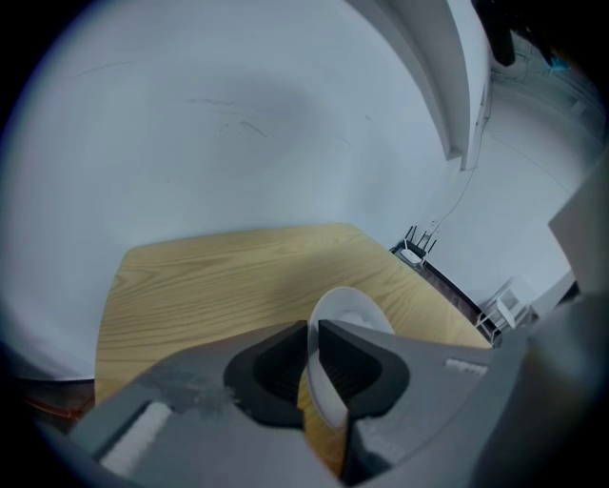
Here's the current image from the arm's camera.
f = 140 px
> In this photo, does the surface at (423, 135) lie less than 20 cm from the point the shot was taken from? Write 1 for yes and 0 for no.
0
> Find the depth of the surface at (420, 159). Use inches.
Around 22.2 in.
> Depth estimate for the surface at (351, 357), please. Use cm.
Estimated at 6.6 cm.
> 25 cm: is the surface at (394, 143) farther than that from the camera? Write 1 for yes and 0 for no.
1
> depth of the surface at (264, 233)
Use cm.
Roughly 30.3 cm.
